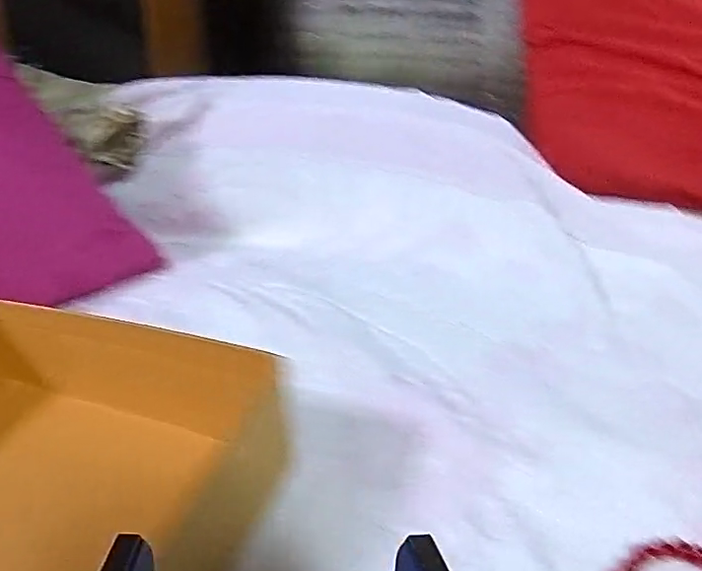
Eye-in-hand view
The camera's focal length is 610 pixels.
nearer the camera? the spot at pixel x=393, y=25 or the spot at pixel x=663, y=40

the spot at pixel x=663, y=40

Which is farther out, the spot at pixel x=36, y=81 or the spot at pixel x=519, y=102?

the spot at pixel x=519, y=102

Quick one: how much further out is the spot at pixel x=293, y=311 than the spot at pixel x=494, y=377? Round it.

5 cm

